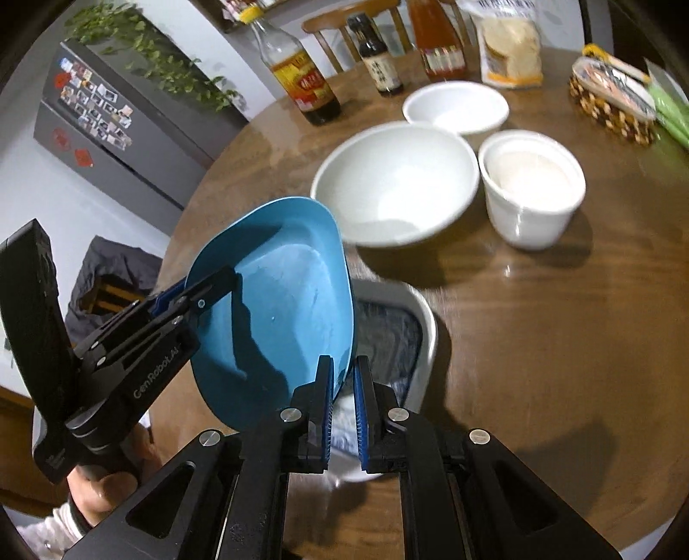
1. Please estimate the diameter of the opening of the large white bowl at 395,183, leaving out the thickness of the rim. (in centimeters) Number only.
12.8
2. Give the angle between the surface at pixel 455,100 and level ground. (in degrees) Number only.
66
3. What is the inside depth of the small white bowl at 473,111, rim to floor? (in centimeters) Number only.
4.2
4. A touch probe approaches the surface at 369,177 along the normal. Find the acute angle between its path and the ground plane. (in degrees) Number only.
42
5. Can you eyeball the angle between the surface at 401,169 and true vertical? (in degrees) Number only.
45
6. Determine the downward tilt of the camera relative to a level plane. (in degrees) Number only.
54
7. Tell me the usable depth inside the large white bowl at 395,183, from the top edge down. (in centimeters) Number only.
5.0
